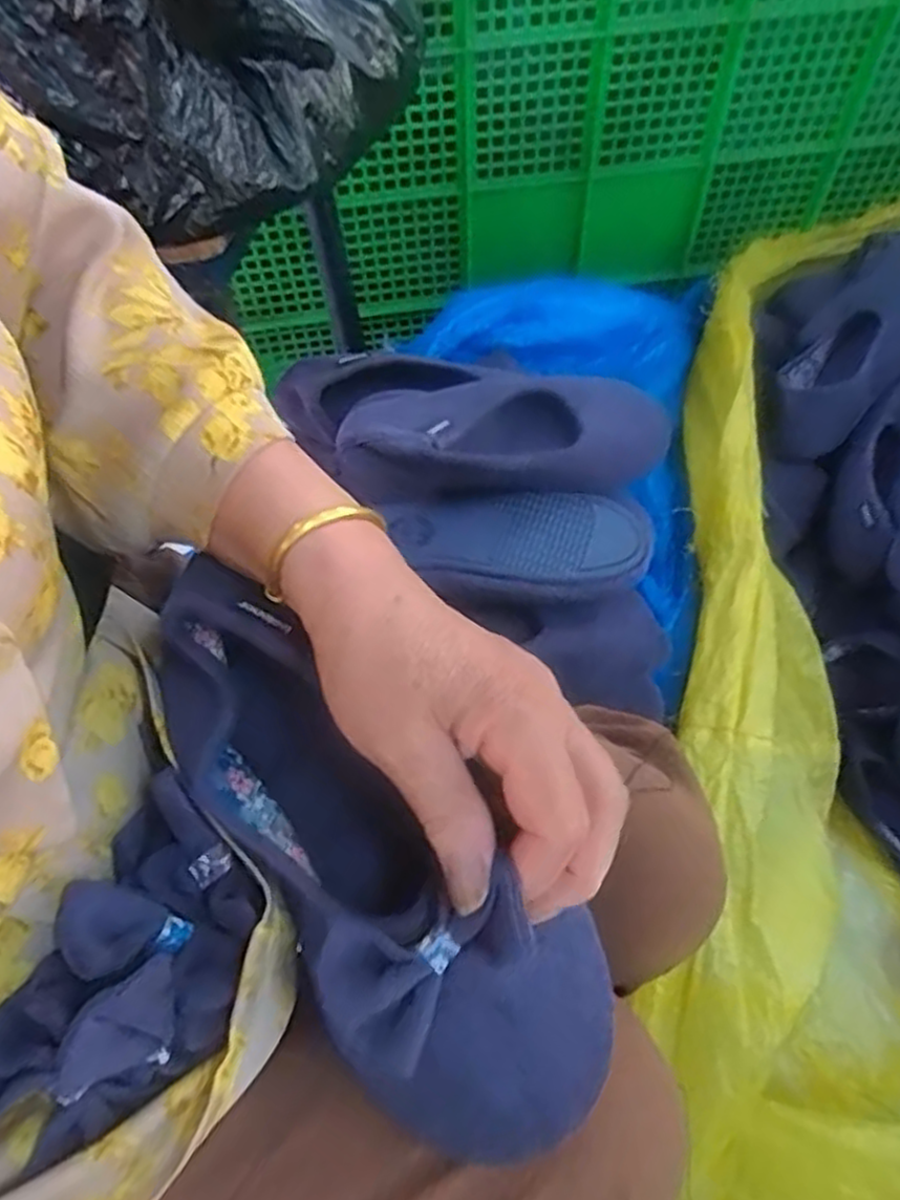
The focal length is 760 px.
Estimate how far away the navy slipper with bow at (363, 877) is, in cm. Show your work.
Endpoints: (161, 660), (598, 1094)
Physical size: about 22.6 cm
Apparent size = sqrt((598 - 161)^2 + (1094 - 660)^2) = 616 px
Depth = focal length * physical size / apparent size = 760 * 22.6 / 616 = 27.9 cm
